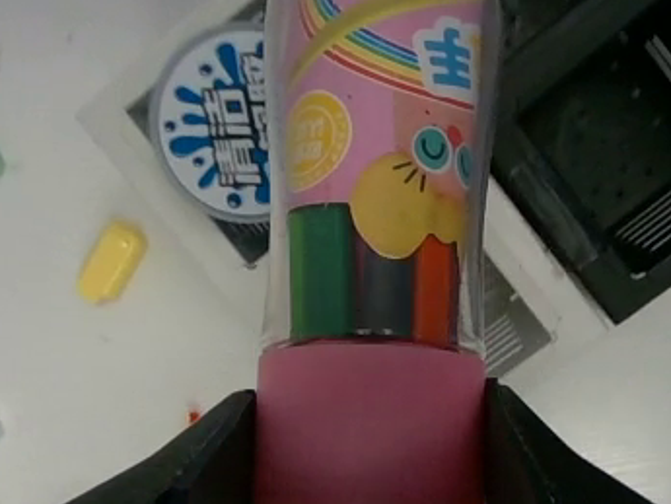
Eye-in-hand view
Q: i need the depth for the surface at [226, 394]
(1) 33.2 inches
(2) 17.2 inches
A: 2
Q: i need the depth for the surface at [565, 92]
(1) 22.7 inches
(2) 14.6 inches
(3) 9.5 inches
(4) 6.1 inches
A: 2
Q: i need the depth for the surface at [222, 456]
(1) 2.9 inches
(2) 4.4 inches
A: 2
Q: i need the depth for the surface at [395, 302]
(1) 17.6 inches
(2) 5.2 inches
(3) 32.4 inches
(4) 9.6 inches
A: 2
